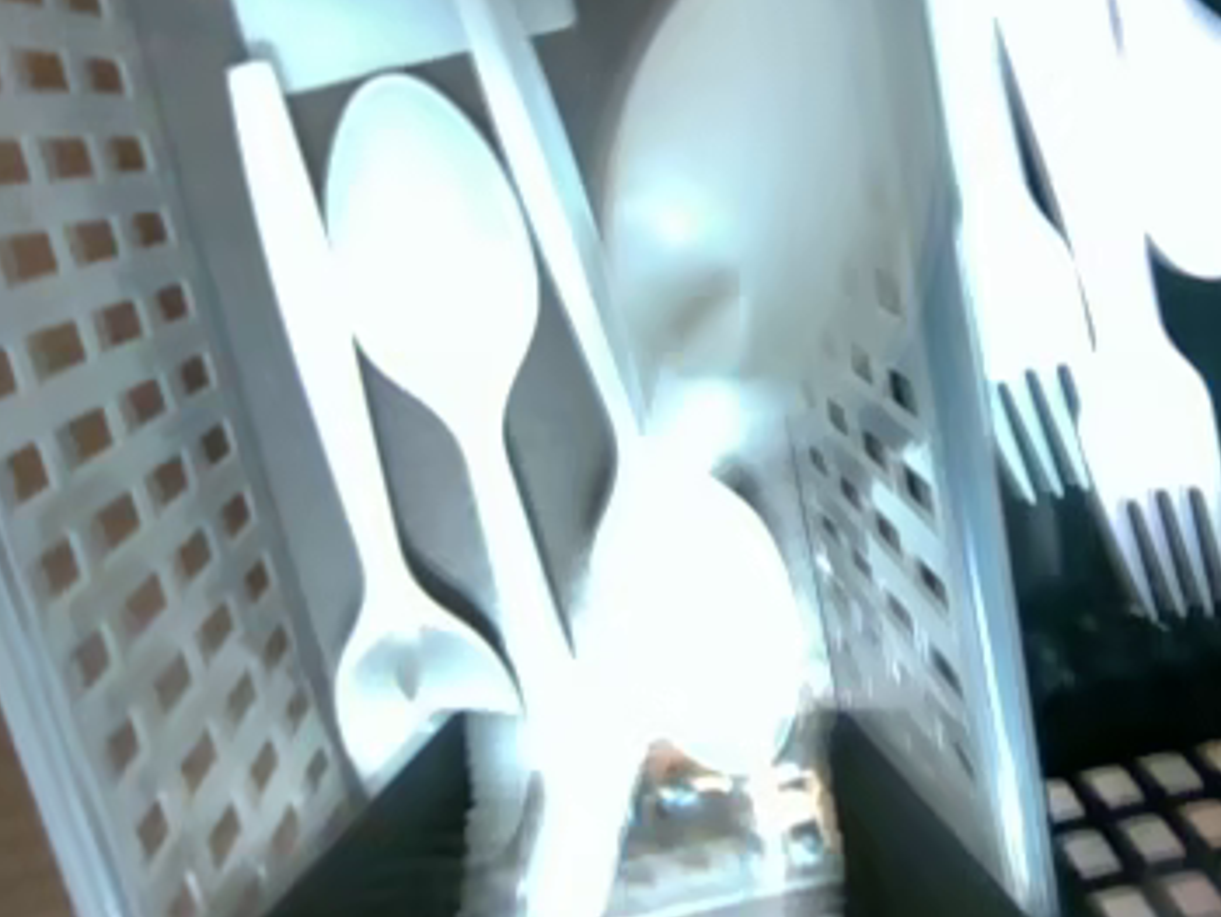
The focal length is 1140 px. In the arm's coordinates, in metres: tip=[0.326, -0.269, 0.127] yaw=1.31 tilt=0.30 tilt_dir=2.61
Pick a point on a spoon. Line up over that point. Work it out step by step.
Spoon: pixel (423, 667)
Going straight down, the gripper lands at: (576, 428)
Gap right in the picture ≈ -0.031 m
Gap up in the picture ≈ -0.047 m
Picture right, in the arm's axes = (cos(yaw), sin(yaw)) = (cos(1.31), sin(1.31)) = (0.258, 0.966)
Picture up, in the arm's axes = (-sin(yaw), cos(yaw)) = (-0.966, 0.258)
Move = gap right · picture right + gap up · picture up = -0.031 · (0.258, 0.966) + (-0.047) · (-0.966, 0.258) = (0.037, -0.042) m
Target = tip + move = (0.326, -0.269) + (0.037, -0.042) = (0.363, -0.311) m
Distance to move = √(0.037² + (-0.042)²) = 0.056 m
Lined up before moving (within 0.02 m)? 0.056 ≥ 0.02, so no
